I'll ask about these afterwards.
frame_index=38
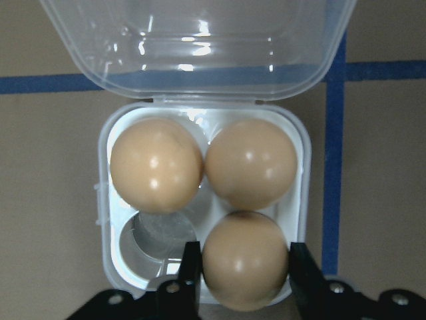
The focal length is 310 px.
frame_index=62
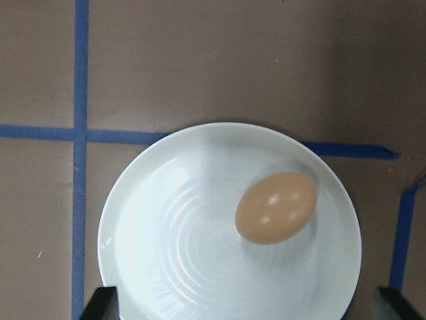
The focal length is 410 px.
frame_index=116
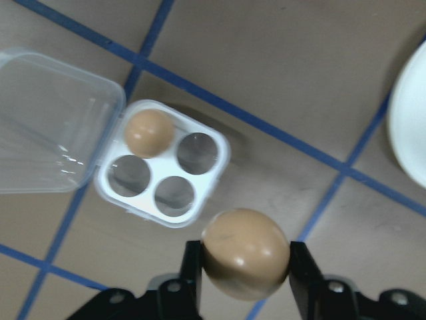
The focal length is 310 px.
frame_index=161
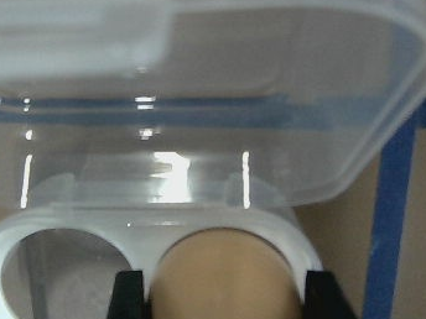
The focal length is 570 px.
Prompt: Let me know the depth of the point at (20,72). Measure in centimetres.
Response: 17.0

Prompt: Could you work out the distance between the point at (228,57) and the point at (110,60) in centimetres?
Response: 3.5

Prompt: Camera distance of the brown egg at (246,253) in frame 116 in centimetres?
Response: 13.6

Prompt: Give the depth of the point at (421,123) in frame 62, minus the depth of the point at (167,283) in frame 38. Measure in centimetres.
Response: 17.1

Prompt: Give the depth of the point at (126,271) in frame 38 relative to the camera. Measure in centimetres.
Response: 16.6

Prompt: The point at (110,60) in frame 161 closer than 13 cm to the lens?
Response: No.

